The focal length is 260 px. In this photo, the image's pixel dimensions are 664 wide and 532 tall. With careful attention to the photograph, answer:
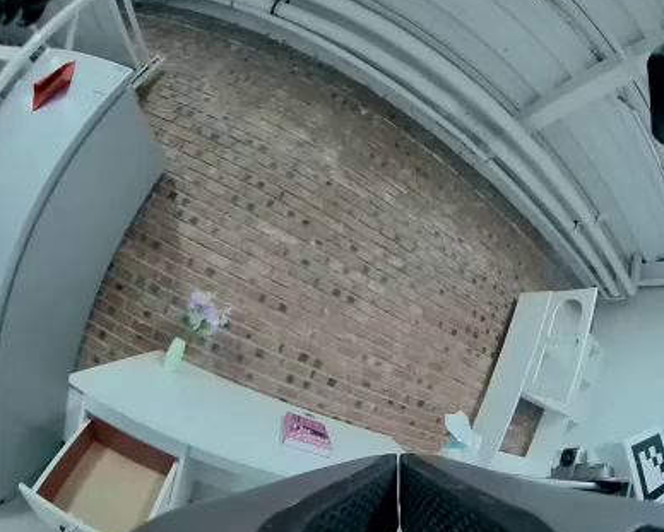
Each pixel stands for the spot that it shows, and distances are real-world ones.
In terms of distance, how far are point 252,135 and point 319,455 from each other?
1.57 metres

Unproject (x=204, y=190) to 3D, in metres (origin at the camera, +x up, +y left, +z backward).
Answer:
(0.394, 0.647, -1.339)

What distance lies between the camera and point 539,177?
1.51 m

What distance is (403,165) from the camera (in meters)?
1.61

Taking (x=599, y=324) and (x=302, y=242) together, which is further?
(x=599, y=324)

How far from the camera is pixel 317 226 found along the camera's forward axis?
1.42 meters

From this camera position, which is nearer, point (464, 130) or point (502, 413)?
point (502, 413)

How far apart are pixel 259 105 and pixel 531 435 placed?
3104 mm

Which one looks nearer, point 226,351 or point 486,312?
point 226,351

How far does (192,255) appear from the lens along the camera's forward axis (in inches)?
49.89

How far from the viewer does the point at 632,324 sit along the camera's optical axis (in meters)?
1.42

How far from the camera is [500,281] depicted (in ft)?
5.36

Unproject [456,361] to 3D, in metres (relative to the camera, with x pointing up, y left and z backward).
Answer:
(-0.598, -0.784, -1.439)

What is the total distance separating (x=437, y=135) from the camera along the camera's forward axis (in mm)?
1732

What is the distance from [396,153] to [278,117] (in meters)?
0.73

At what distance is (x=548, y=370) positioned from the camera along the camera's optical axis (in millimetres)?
1093

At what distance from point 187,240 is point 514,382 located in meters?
2.00

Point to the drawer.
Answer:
(105, 479)
